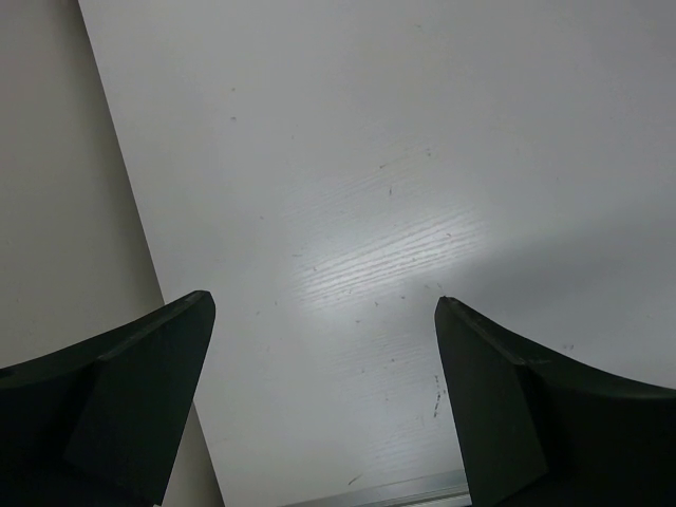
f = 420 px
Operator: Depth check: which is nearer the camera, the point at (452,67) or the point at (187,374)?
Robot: The point at (187,374) is in front.
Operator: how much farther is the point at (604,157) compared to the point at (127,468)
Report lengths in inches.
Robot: The point at (604,157) is farther by 10.1 in.
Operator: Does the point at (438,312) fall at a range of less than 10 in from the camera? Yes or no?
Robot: yes
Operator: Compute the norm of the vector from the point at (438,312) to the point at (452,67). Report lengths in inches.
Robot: Looks like 12.5 in.
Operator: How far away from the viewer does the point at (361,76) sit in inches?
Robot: I'd estimate 16.2 in.
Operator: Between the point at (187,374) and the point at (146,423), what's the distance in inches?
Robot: It comes to 1.1 in.
